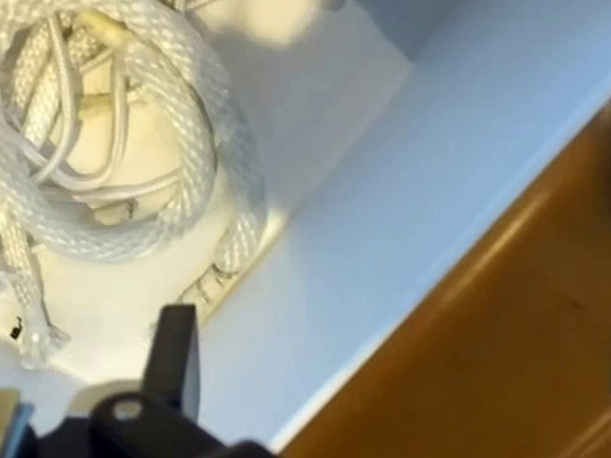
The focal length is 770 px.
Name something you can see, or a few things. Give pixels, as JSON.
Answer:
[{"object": "cords", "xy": [105, 108]}]

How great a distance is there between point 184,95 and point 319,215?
9.3cm

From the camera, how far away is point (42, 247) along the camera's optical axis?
16.87 inches

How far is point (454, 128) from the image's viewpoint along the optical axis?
330mm

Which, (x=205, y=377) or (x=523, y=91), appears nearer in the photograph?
(x=523, y=91)

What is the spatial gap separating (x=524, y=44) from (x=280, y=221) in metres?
0.17

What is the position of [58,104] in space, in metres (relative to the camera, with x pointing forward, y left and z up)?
(0.392, 0.127, 0.064)

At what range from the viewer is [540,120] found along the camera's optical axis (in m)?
0.28

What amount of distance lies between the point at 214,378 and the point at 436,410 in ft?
0.59

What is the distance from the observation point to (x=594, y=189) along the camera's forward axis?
1.513 ft

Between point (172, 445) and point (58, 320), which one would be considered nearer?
point (172, 445)

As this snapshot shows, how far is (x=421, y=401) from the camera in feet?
1.65

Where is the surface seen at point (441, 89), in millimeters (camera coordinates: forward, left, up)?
(368, -64, 66)

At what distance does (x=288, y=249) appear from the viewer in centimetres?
41.2

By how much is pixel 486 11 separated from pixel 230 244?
0.18 meters

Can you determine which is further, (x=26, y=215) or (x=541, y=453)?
(x=541, y=453)

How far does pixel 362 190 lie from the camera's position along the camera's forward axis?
0.37 m

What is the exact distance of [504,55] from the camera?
1.093 ft
